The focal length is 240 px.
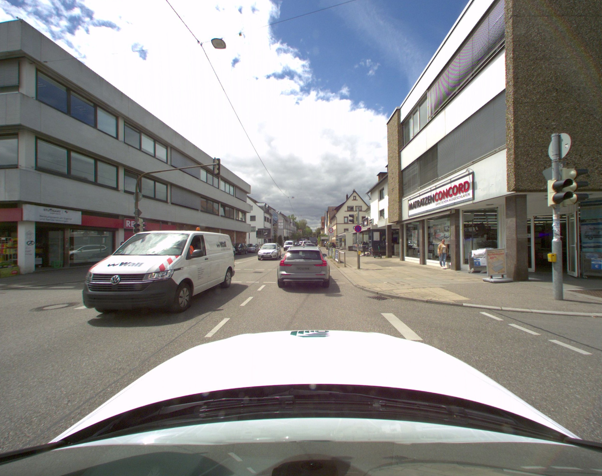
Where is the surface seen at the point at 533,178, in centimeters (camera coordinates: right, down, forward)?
(708, -178, 703)

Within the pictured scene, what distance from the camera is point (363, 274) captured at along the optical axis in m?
11.0

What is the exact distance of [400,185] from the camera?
16603mm

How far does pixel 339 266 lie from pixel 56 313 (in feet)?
40.9

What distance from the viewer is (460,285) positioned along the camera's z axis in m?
7.26

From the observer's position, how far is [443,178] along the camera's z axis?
37.2 feet

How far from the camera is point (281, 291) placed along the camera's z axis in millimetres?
7673

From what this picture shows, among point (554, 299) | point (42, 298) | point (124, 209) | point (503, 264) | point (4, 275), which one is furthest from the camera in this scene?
point (124, 209)

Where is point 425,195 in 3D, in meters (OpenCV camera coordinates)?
(7.01, -2.34, 13.10)

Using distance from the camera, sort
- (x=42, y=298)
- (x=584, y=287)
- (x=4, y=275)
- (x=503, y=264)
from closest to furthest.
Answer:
(x=584, y=287) < (x=42, y=298) < (x=503, y=264) < (x=4, y=275)

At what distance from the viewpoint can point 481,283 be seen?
7.57m

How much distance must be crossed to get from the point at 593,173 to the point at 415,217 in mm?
8074

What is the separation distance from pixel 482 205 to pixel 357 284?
272 inches

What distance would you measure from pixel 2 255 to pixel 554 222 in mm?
23171

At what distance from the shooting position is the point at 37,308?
19.8 ft

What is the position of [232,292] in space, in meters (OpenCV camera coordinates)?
(-2.16, 1.71, 7.54)

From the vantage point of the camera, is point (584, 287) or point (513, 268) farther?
point (513, 268)

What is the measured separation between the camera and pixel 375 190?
107ft

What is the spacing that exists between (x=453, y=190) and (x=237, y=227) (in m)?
32.5

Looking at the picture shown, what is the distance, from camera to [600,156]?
700cm

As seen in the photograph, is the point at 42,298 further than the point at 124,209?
No

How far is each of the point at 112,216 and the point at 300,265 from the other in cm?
1656
